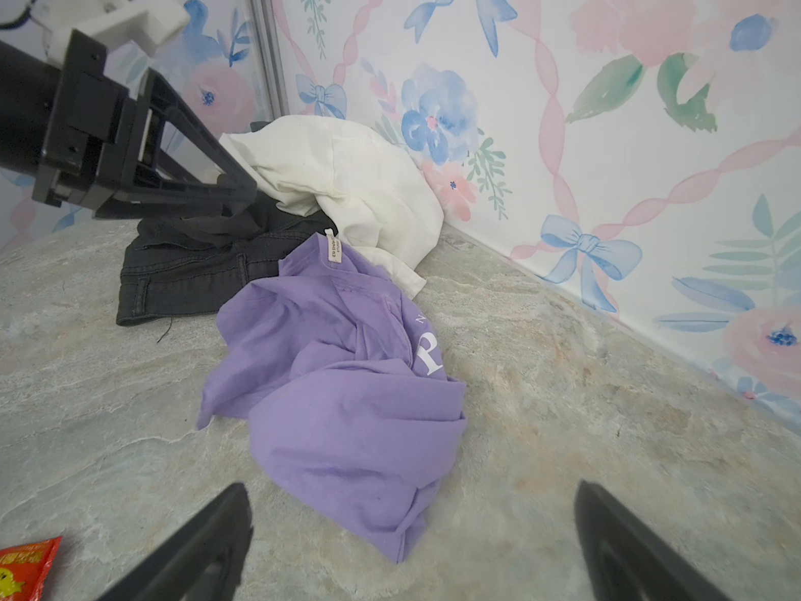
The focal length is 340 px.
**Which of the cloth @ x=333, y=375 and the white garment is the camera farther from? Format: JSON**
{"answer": "white garment"}

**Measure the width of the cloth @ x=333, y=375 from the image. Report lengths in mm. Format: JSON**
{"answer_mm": 304}

